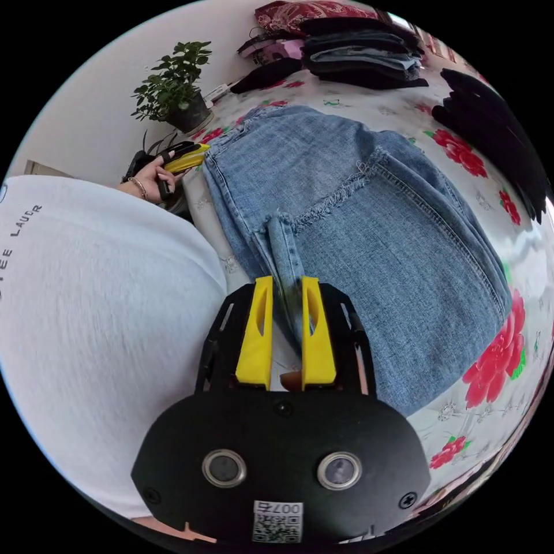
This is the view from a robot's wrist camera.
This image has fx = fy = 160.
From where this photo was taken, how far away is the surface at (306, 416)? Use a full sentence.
The surface at (306, 416) has a depth from the camera of 4.1 cm.
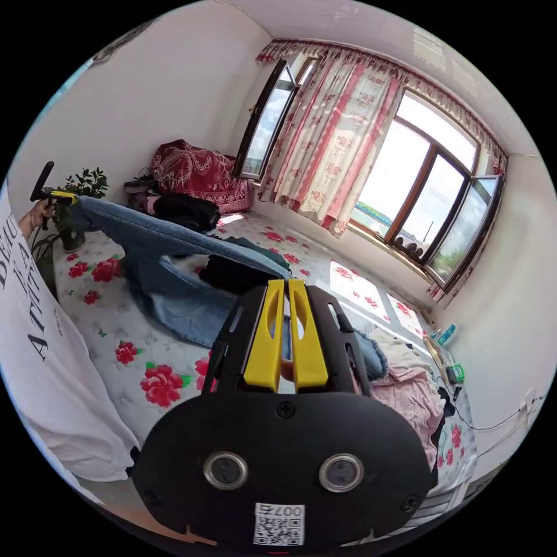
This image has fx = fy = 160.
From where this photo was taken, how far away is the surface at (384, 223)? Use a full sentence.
The surface at (384, 223) has a depth from the camera of 196.3 cm.
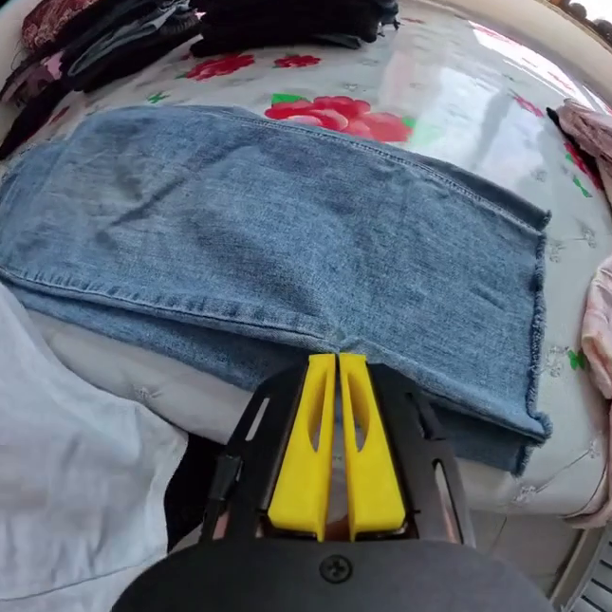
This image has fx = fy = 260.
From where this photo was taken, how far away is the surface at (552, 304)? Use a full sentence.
The surface at (552, 304) has a depth from the camera of 23.7 cm.
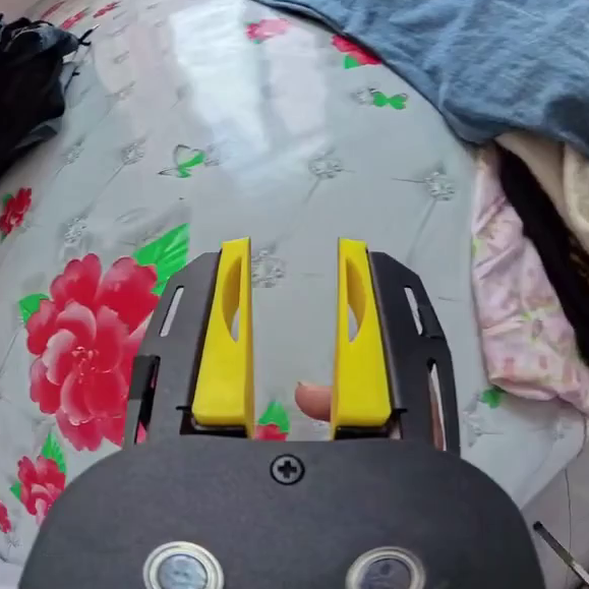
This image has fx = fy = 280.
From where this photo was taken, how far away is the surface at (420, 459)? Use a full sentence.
The surface at (420, 459) has a depth from the camera of 5.0 cm.
